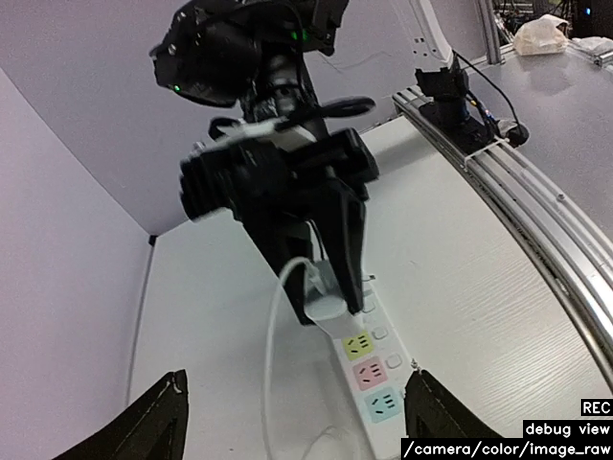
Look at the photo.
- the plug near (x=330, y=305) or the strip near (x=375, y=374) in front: the plug
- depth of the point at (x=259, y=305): 21 inches
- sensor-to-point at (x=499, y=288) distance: 14 inches
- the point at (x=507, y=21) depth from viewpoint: 79 inches
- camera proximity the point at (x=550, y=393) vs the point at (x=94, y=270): the point at (x=550, y=393)
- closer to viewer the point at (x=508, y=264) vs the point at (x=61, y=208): the point at (x=508, y=264)
